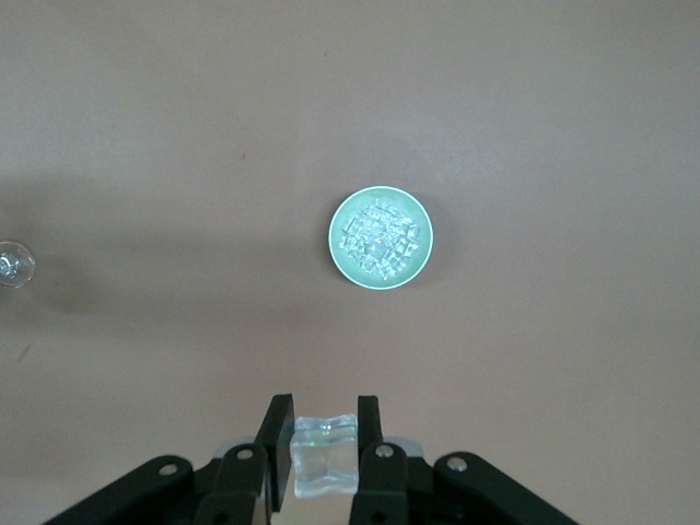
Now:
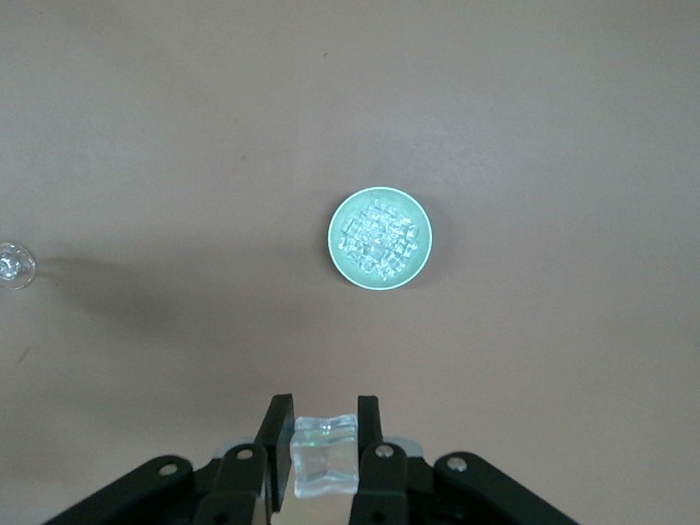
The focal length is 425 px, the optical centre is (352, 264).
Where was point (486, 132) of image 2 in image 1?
[487, 132]
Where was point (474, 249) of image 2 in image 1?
[475, 249]
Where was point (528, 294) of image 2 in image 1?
[529, 294]
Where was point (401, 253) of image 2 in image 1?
[402, 252]
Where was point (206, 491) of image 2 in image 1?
on the gripper
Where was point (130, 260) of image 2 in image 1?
[130, 259]
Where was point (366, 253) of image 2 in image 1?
[367, 252]
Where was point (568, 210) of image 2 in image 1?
[569, 210]
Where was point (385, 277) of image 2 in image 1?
[386, 276]
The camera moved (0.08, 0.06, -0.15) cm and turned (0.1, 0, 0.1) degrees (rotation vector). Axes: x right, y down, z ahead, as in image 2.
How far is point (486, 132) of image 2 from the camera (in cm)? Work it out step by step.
Same point in image 1: (487, 132)
Lens distortion: small
Corrected for the turn = (487, 132) rotated by (-0.1, 0, -0.1) degrees = (487, 133)
Shift in x = 487 - 486 = 1 px, too small to triangulate
Estimated depth ≈ 58.1 cm
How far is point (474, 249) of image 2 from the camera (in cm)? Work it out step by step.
Same point in image 1: (475, 249)
Lens distortion: small
Corrected for the turn = (475, 249) rotated by (-0.1, 0, -0.1) degrees = (475, 250)
Shift in x = 475 - 474 = 1 px, too small to triangulate
Estimated depth ≈ 60.8 cm
